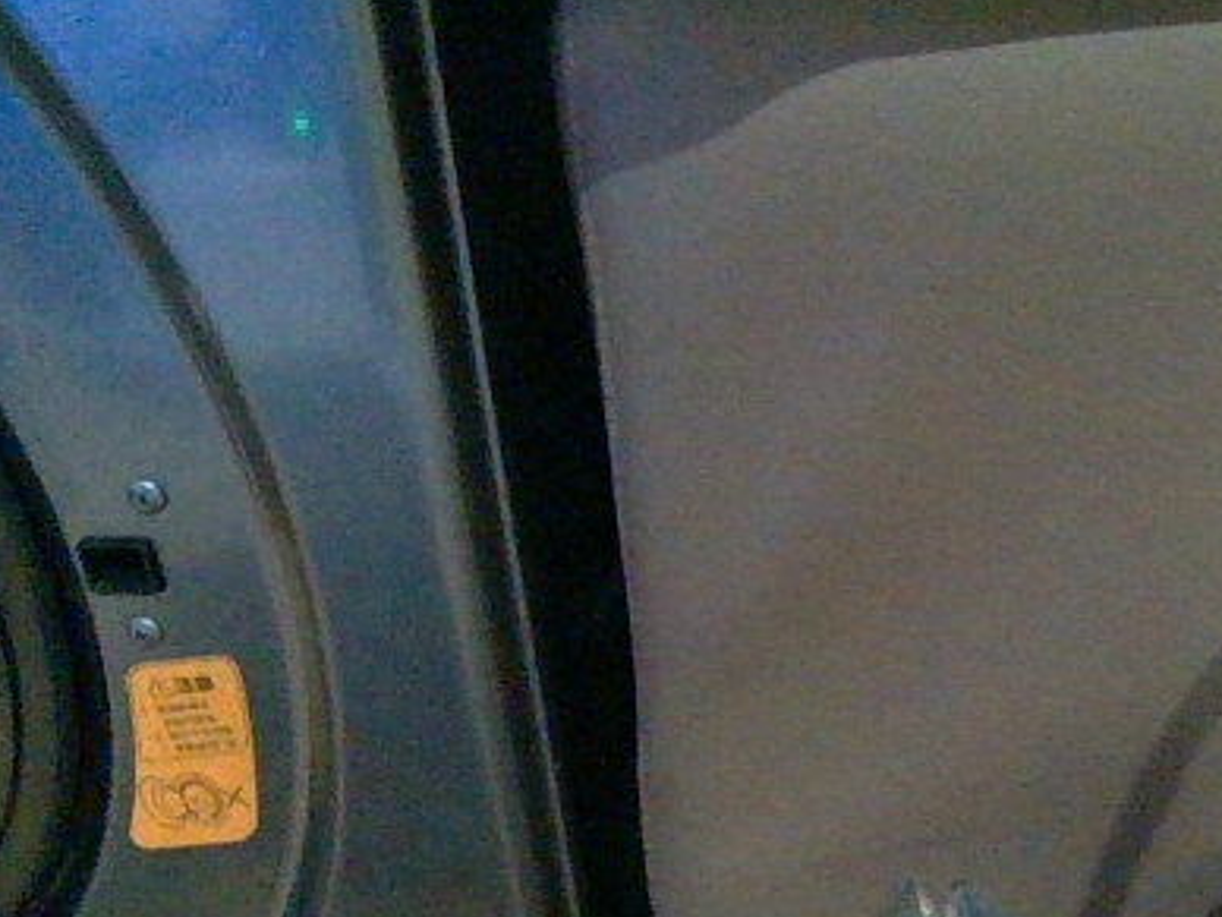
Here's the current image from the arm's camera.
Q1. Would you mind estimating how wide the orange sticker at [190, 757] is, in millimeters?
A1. 36 mm

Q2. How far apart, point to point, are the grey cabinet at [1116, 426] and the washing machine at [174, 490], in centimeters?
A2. 22.8 cm

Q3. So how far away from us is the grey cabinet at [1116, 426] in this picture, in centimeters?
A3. 29.9 cm

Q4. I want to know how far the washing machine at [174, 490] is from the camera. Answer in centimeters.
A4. 30.3 cm

